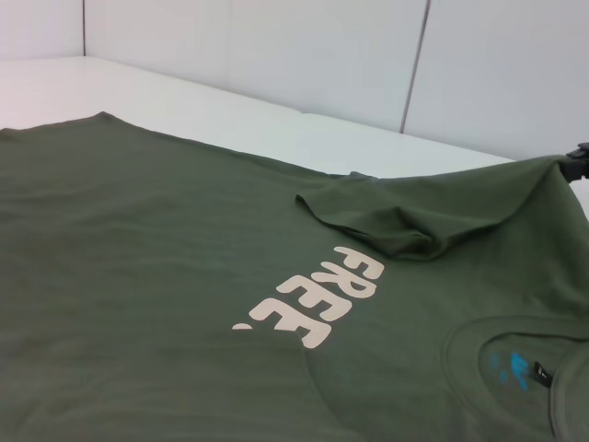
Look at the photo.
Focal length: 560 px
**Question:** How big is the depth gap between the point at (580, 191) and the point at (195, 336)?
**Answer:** 401 millimeters

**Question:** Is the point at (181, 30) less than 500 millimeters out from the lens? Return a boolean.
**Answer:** false

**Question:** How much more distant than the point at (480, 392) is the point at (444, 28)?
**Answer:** 530 millimeters

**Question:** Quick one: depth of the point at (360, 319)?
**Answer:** 401 millimeters

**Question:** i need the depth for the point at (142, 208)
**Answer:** 535 millimeters

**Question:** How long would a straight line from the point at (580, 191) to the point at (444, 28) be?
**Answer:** 323 millimeters

